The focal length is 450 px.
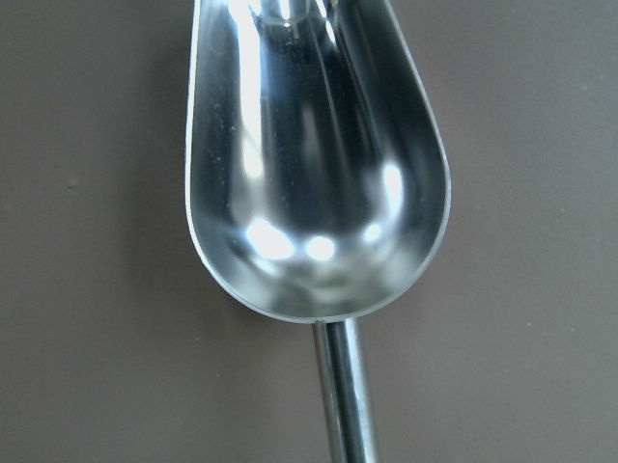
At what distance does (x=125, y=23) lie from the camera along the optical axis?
0.201 metres

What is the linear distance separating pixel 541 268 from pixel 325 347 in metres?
0.104

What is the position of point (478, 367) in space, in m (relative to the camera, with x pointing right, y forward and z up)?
(0.079, 0.209, -0.065)

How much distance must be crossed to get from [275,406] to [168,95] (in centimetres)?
15.6

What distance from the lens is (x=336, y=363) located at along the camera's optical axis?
0.211 metres

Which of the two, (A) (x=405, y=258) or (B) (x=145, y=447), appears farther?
(B) (x=145, y=447)

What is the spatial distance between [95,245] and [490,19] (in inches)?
8.11

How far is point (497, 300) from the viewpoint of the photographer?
0.204 metres

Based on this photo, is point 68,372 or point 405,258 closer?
point 405,258

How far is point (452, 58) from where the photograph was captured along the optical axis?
193mm

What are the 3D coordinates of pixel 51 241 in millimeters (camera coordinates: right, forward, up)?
(-125, 216, -6)

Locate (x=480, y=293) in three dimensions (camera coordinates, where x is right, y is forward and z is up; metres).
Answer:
(0.078, 0.205, -0.029)

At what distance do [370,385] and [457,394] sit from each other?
41 millimetres

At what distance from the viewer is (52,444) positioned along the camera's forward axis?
22.9cm

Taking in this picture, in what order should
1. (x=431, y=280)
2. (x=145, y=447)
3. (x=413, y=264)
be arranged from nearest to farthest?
(x=413, y=264) < (x=431, y=280) < (x=145, y=447)

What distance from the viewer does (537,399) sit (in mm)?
209

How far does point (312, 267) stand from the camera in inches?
7.24

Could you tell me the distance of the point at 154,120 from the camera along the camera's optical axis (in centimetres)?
20.5

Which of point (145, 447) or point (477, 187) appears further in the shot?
point (145, 447)

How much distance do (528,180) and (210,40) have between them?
0.151 meters

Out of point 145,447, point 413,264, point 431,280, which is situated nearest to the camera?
point 413,264

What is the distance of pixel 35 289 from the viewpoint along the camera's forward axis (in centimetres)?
22.0

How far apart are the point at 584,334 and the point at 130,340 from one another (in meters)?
0.214
